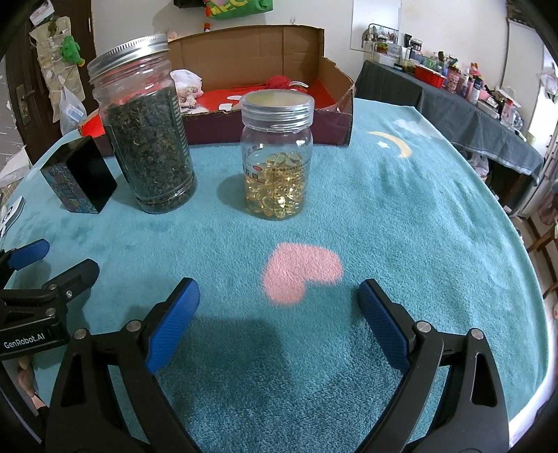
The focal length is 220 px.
Prompt: Please report the distance between the lens and the pink heart at (x=300, y=271).
Response: Somewhere near 0.119 m.

Prompt: How wide is the pink heart at (x=300, y=271) where the fingers would close on it?
Response: Probably around 0.044 m.

